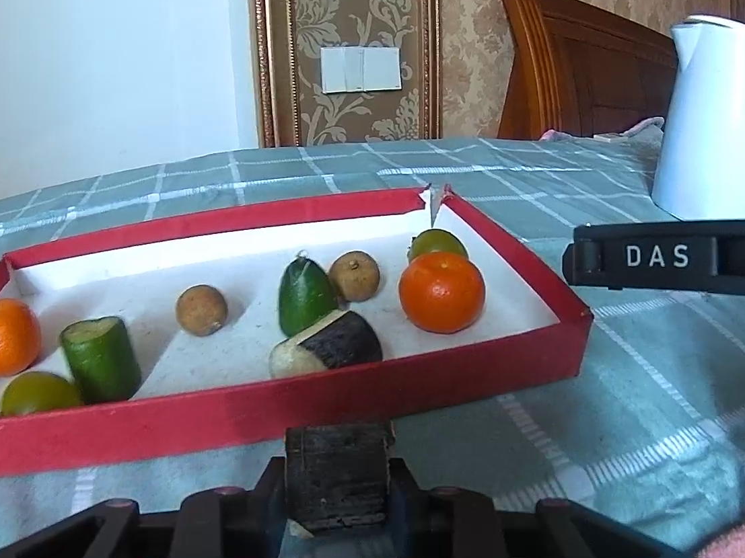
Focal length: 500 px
(1) If the brown fruit at [201, 308] rolls and bumps the green round fruit at [36, 390], does the green round fruit at [36, 390] get pushed left or right as the camera sees it?
Solution: Left
(2) Suppose the robot is aiming for the green round fruit at [36, 390] but is positioned above the brown fruit at [201, 308] by mistake. To fix this, should it move right or left?
Solution: Left
